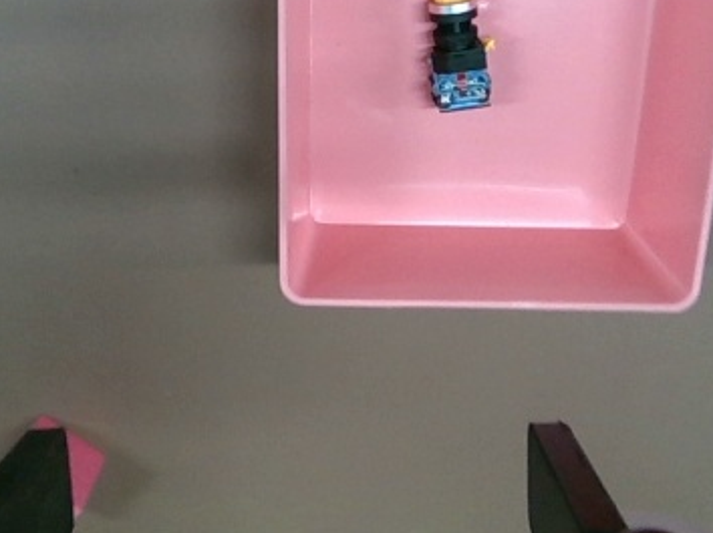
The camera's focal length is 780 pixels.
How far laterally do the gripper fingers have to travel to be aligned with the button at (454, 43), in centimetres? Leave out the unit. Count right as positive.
7.7
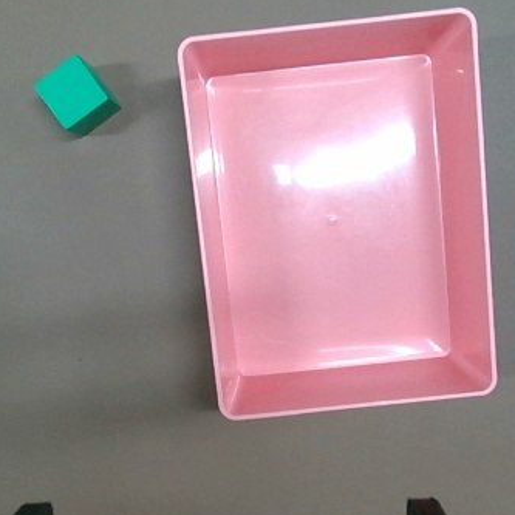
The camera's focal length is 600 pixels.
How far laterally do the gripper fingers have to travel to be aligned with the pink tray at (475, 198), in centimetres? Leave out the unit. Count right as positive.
18.7
